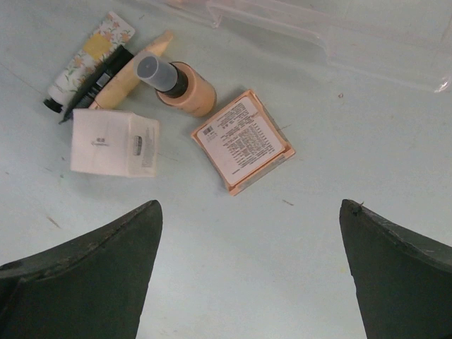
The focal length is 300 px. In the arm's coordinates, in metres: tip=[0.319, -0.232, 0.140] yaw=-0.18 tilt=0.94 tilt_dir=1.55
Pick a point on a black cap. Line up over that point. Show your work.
Black cap: pixel (51, 104)
Spot straight below the gripper: (282, 195)
Gap right in the image ≈ -0.226 m
Gap up in the image ≈ 0.090 m
Image right, in the arm's axes = (cos(yaw), sin(yaw)) = (cos(-0.18), sin(-0.18)) = (0.984, -0.179)
Image up, in the arm's axes = (-sin(yaw), cos(yaw)) = (0.179, 0.984)
Move = gap right × image right + gap up × image up = -0.226 × (0.984, -0.179) + 0.090 × (0.179, 0.984) = (-0.206, 0.129) m
New position = tip + move = (0.319, -0.232) + (-0.206, 0.129) = (0.113, -0.103) m
Distance to move = √((-0.206)² + 0.129²) = 0.243 m
Lined up to begin with (within 0.02 m)? 0.243 ≥ 0.02, so no
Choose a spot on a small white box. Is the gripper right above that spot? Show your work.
Small white box: pixel (116, 134)
Spot straight below the gripper: (282, 195)
Gap right in the image ≈ -0.134 m
Gap up in the image ≈ 0.053 m
Image right, in the arm's axes = (cos(yaw), sin(yaw)) = (cos(-0.18), sin(-0.18)) = (0.984, -0.179)
Image up, in the arm's axes = (-sin(yaw), cos(yaw)) = (0.179, 0.984)
Move = gap right × image right + gap up × image up = -0.134 × (0.984, -0.179) + 0.053 × (0.179, 0.984) = (-0.122, 0.076) m
New position = tip + move = (0.319, -0.232) + (-0.122, 0.076) = (0.197, -0.156) m
Distance to move = √((-0.122)² + 0.076²) = 0.144 m
Lined up (within 0.02 m)? 0.144 ≥ 0.02, so no
